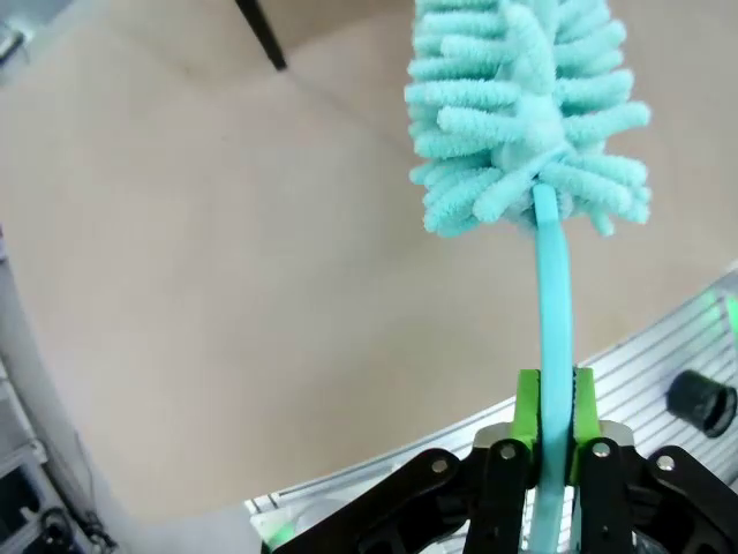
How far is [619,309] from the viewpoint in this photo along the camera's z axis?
0.358 metres

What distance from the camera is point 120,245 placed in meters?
0.291

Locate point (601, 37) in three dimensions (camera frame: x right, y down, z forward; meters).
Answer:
(0.080, -0.094, 0.113)

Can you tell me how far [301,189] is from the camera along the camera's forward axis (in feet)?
1.082

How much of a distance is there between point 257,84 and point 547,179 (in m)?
0.286

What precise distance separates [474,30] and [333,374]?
0.938 feet

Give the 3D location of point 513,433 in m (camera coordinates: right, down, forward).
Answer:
(0.039, 0.039, 0.112)

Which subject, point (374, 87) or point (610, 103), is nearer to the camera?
point (610, 103)

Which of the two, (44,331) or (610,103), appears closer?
(610,103)

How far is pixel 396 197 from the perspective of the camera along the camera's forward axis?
35.1 centimetres

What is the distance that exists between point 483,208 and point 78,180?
328 mm

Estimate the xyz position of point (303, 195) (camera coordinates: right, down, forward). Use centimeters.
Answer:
(-6.0, -8.4, 33.1)

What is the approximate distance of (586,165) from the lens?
0.391 ft

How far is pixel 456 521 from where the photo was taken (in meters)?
0.105

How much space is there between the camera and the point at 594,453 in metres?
0.093

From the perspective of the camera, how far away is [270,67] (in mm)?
313

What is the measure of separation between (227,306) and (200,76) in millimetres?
198

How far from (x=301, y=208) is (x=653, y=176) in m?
0.341

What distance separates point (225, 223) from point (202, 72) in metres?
0.137

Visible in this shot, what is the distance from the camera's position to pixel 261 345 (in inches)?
12.98

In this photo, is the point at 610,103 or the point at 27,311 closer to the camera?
the point at 610,103
